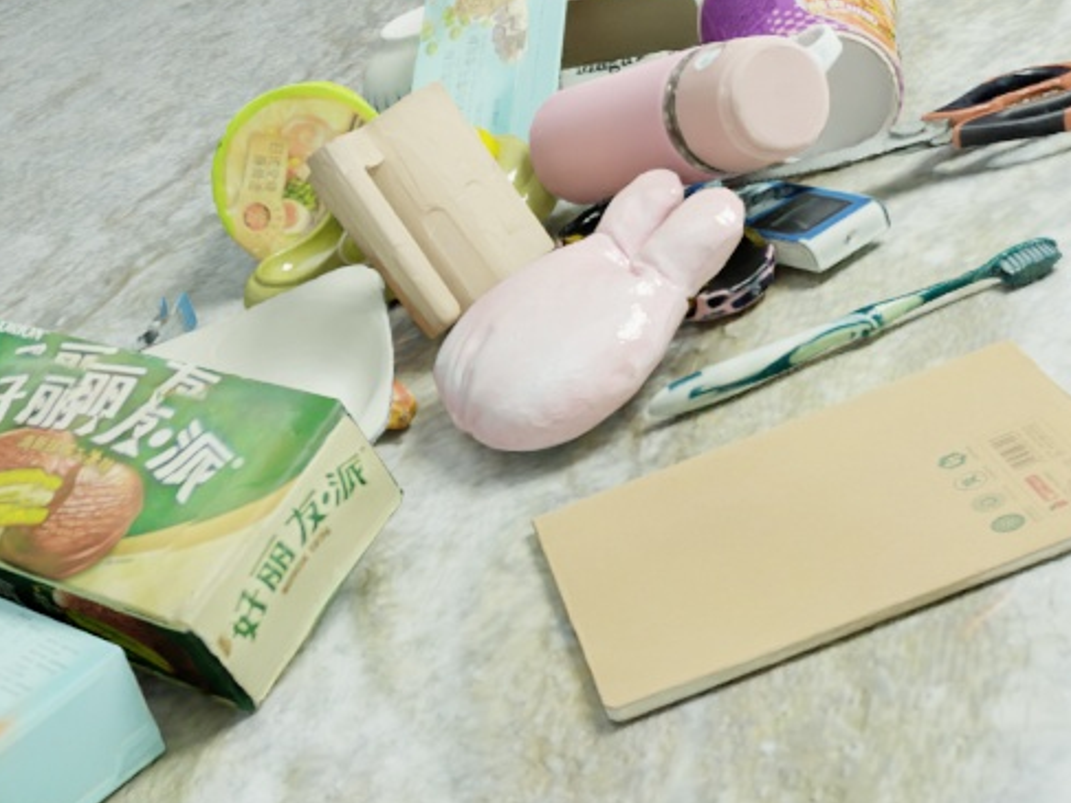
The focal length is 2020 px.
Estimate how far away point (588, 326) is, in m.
0.877
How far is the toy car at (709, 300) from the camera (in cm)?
97.2
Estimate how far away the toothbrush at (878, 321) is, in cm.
86.0
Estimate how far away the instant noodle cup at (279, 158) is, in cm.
121.1
